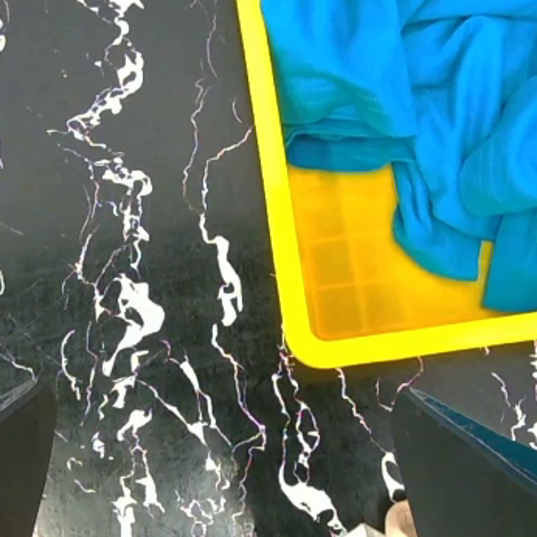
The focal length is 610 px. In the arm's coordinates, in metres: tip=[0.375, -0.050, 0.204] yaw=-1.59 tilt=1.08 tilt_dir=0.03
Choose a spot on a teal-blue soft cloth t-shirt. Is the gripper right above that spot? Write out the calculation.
Teal-blue soft cloth t-shirt: at (530, 84)
Where the gripper would land: (252, 430)
Error right in the image ≈ 0.142 m
Error up in the image ≈ 0.163 m
Image right, in the arm's axes = (cos(yaw), sin(yaw)) = (cos(-1.59), sin(-1.59)) = (-0.019, -1.000)
Image up, in the arm's axes = (-sin(yaw), cos(yaw)) = (1.000, -0.019)
Move = error right * image right + error up * image up = 0.142 * (-0.019, -1.000) + 0.163 * (1.000, -0.019) = (0.160, -0.145) m
Goal = tip + move = (0.375, -0.050) + (0.160, -0.145) = (0.535, -0.195) m
Length of the move = sqrt(0.160^2 + (-0.145)^2) = 0.216 m
Lined up (within 0.02 m)? 0.216 >= 0.02, so no
